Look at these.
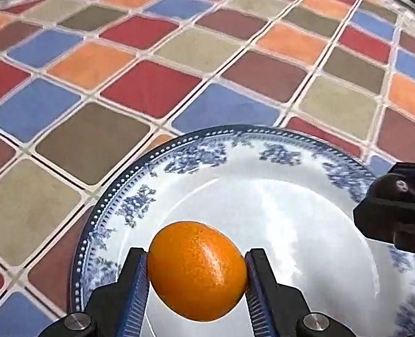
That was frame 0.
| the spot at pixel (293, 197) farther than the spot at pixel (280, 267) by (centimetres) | 3 |
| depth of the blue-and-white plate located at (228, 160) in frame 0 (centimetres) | 23 |
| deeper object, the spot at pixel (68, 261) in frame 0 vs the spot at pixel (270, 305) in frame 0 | spot at pixel (68, 261) in frame 0 |
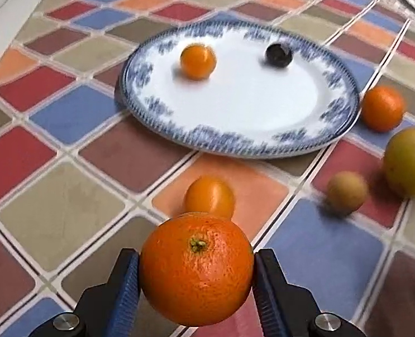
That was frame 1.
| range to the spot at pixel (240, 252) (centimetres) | 10 |
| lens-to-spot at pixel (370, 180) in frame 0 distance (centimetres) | 22 |
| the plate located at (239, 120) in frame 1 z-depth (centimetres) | 27 |
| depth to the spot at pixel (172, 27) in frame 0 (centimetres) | 36 |
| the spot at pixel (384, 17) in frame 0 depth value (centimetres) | 45 |
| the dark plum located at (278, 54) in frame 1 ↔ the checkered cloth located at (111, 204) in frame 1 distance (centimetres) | 22 |
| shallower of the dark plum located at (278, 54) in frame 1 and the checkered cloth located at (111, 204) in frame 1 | checkered cloth |
